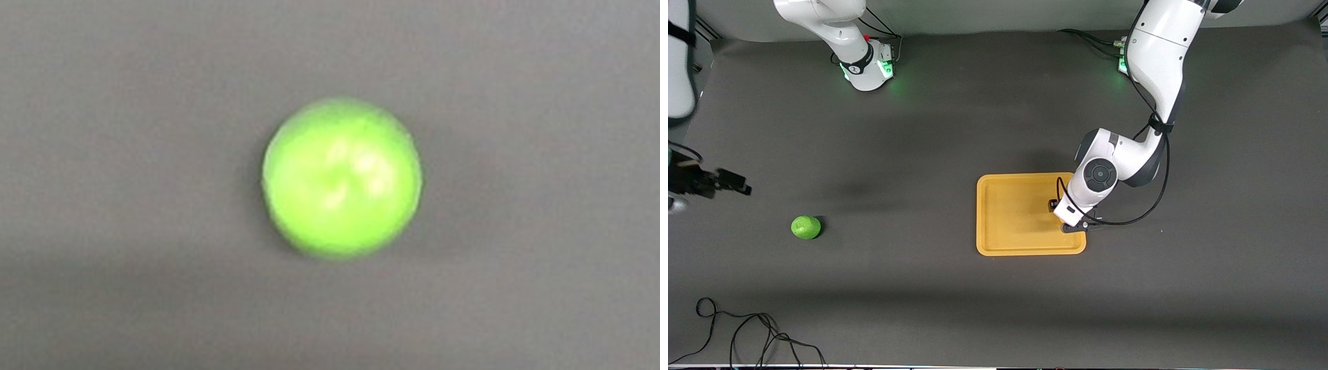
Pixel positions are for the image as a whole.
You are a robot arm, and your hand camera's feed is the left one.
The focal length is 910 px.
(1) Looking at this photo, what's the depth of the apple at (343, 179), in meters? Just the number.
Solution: 0.40
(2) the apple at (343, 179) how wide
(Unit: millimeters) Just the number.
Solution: 72
